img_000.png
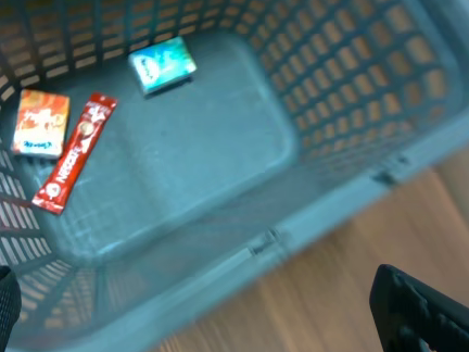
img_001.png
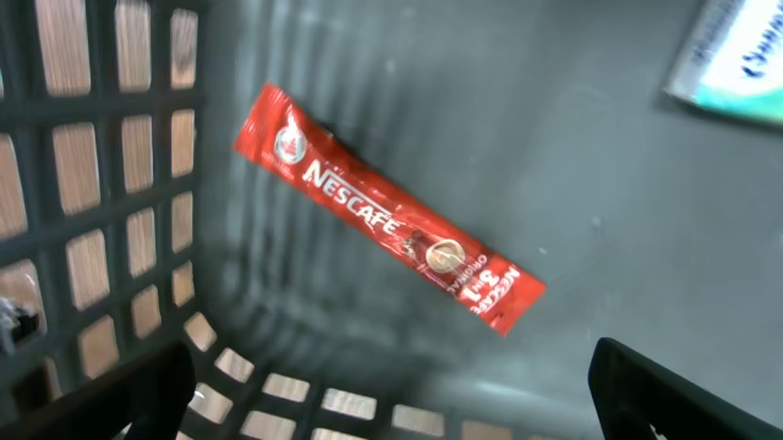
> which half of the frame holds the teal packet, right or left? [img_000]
left
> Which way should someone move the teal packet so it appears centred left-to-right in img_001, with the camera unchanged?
left
